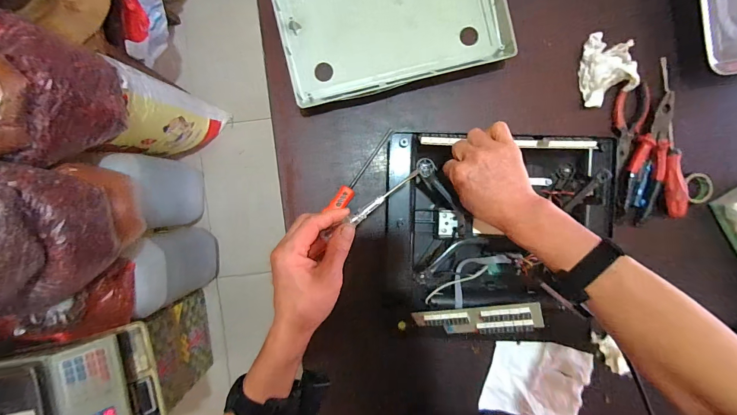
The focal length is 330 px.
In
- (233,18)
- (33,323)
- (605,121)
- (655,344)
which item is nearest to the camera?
(655,344)

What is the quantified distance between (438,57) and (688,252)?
1.739 feet

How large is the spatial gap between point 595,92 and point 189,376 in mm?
1371

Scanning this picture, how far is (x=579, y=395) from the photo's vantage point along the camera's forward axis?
0.551m

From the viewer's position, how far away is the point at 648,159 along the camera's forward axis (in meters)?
0.525

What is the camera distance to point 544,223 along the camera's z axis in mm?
354

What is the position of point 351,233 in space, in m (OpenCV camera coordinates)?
(-0.019, 0.028, 0.364)

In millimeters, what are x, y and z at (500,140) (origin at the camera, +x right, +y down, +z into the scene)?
(158, -80, 398)

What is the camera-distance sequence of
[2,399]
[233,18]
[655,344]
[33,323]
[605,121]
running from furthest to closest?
[233,18]
[33,323]
[2,399]
[605,121]
[655,344]

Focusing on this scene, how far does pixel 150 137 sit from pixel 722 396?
123.3cm

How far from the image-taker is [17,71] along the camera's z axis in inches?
26.03

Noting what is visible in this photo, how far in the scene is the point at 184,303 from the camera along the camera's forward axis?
45.77 inches

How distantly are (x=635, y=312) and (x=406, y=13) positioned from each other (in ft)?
1.646

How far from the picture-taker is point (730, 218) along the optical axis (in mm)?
521

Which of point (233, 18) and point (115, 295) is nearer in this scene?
point (115, 295)

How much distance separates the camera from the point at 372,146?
1.789ft

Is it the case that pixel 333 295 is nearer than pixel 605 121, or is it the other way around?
pixel 333 295

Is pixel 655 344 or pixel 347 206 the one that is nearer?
pixel 655 344

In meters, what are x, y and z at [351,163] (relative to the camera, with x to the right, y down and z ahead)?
(-0.028, -0.072, 0.548)

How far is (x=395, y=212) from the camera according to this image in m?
0.517

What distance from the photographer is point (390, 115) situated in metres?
0.548

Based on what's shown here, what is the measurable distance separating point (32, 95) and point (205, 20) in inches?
35.76

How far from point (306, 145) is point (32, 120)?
578 millimetres
